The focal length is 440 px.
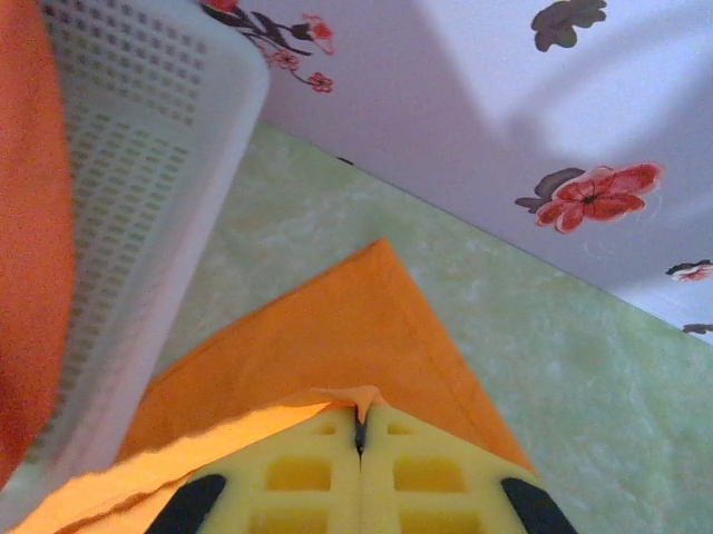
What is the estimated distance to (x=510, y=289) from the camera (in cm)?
46.7

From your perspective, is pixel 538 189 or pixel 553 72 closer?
pixel 553 72

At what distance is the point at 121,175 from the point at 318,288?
182mm

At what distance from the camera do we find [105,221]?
0.331m

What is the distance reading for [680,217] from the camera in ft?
1.245

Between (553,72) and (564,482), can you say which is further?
(564,482)

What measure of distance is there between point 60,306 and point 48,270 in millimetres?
22

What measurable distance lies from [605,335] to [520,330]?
12.4 centimetres

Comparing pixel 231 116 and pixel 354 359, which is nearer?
pixel 231 116

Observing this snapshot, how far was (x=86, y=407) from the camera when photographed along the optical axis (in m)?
0.267

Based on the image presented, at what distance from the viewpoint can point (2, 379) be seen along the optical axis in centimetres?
25.4

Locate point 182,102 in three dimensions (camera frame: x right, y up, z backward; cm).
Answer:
(-14.0, 13.2, -34.9)

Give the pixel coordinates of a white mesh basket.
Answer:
(134, 190)

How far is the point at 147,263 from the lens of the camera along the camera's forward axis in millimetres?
319

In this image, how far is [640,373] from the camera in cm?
50.4

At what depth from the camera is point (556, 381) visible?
0.455 meters

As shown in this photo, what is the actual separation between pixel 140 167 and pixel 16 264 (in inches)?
5.27

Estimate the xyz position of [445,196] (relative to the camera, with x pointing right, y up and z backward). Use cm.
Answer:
(9.0, 7.1, -44.3)
